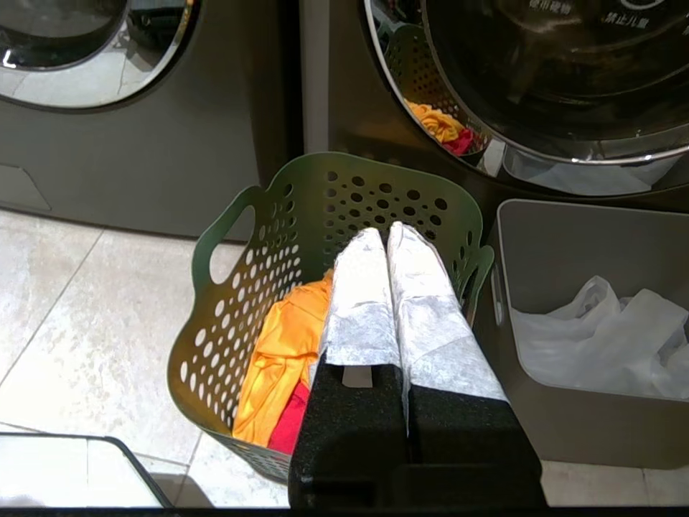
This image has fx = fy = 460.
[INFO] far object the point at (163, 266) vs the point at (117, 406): the point at (163, 266)
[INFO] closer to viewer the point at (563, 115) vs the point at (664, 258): the point at (563, 115)
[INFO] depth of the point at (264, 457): 17.6in
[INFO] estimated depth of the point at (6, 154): 31.0in
